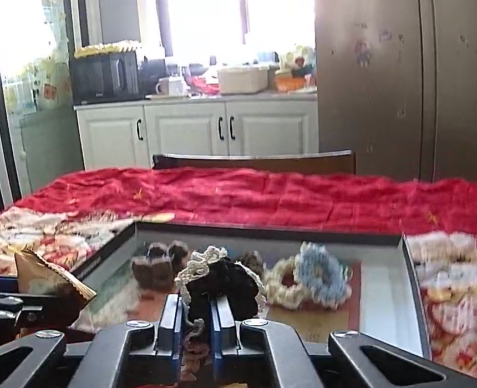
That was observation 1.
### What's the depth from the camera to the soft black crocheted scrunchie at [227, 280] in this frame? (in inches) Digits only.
5.4

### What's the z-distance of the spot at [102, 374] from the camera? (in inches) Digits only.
2.7

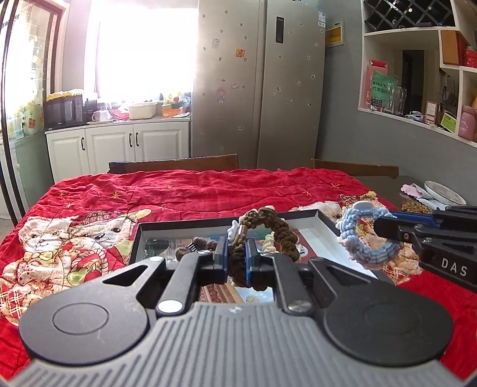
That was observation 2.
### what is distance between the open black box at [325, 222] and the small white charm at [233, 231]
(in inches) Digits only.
10.3

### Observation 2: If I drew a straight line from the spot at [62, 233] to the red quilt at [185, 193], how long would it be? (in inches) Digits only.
11.3

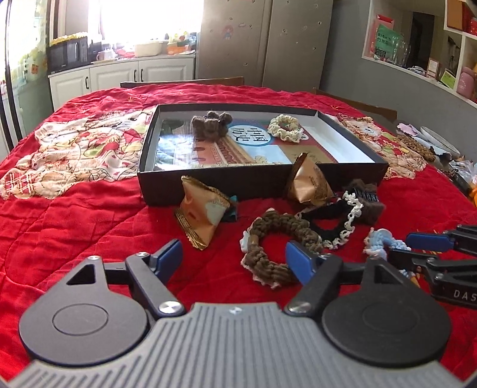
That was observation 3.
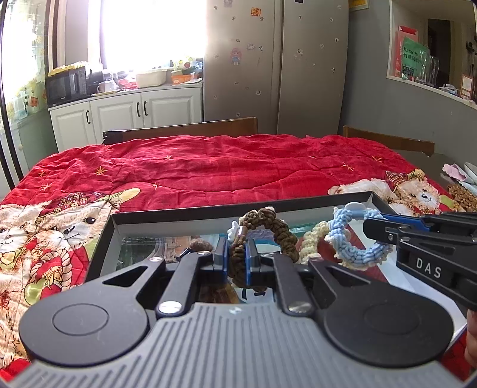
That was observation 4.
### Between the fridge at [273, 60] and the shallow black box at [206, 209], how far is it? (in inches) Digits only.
47.0

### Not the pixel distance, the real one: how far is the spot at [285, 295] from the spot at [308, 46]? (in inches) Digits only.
55.3

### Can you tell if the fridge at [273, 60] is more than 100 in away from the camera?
No.

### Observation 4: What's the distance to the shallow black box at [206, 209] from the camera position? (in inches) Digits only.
8.7

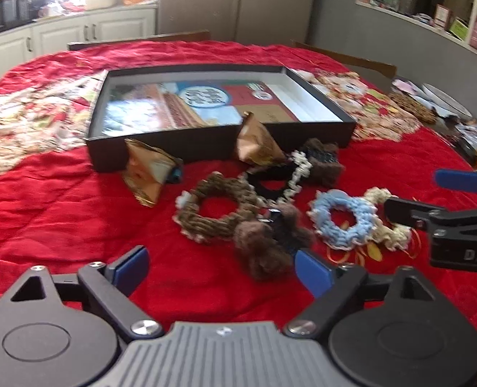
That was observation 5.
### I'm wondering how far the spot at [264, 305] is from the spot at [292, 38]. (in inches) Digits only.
65.8

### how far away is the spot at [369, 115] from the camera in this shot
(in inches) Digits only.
17.6

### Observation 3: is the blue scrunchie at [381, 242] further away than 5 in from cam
Yes.

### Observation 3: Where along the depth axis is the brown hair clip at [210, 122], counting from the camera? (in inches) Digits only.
11.9

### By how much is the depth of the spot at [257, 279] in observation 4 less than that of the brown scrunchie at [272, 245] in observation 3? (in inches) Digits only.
3.6

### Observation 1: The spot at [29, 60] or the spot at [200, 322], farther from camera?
spot at [29, 60]

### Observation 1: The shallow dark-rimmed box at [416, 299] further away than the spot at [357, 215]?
No.

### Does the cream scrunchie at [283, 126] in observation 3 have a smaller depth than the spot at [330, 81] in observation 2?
Yes.

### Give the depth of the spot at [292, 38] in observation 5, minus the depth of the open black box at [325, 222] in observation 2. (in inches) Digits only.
42.4

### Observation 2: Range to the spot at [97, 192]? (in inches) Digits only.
18.4

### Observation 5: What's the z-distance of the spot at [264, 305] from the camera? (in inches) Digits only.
6.9

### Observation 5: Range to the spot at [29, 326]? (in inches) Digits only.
1.9

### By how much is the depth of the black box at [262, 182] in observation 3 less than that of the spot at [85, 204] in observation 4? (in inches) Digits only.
1.9

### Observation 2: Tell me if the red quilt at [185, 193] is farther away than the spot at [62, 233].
Yes.

